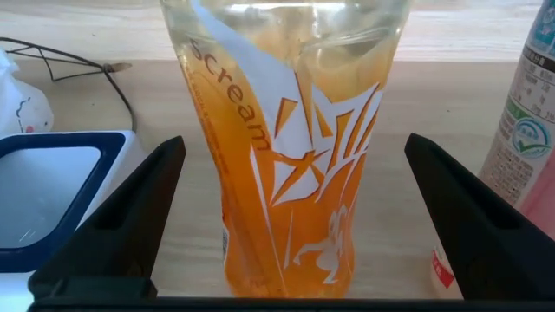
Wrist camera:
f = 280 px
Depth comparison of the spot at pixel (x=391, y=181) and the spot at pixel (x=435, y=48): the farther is the spot at pixel (x=435, y=48).
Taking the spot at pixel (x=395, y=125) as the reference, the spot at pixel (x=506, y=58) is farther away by 0.12 m.
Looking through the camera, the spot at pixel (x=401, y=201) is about 0.20 m away.
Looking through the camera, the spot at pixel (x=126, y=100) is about 0.37 m away.
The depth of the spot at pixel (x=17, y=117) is 0.25 m.
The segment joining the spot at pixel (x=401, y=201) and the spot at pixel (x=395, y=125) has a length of 0.11 m.
